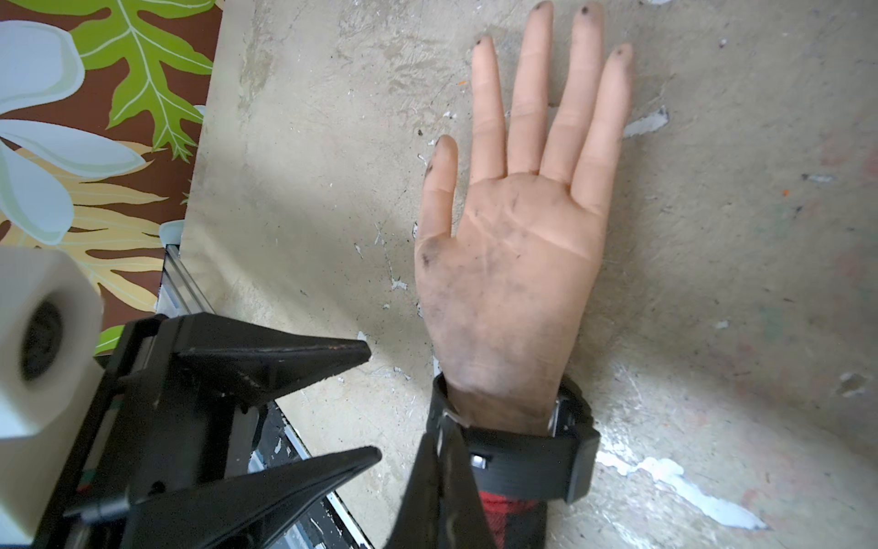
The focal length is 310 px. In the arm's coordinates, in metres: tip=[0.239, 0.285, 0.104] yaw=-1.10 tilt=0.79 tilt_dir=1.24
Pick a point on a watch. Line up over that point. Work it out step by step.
Watch: pixel (532, 460)
Spot straight below the gripper: (494, 410)
Offset right in the picture: about 0.017 m
Offset up in the picture: about -0.013 m
Picture right, in the arm's axes = (cos(yaw), sin(yaw)) = (cos(-1.10), sin(-1.10)) = (0.454, -0.891)
Picture up, in the arm's axes = (-sin(yaw), cos(yaw)) = (0.891, 0.454)
Move = offset right * picture right + offset up * picture up = 0.017 * (0.454, -0.891) + (-0.013) * (0.891, 0.454) = (-0.004, -0.021) m
Target = tip + move = (0.239, 0.285) + (-0.004, -0.021) = (0.235, 0.264) m
Distance to move = sqrt((-0.004)^2 + (-0.021)^2) = 0.021 m
Already lined up (within 0.02 m)? 0.021 >= 0.02, so no
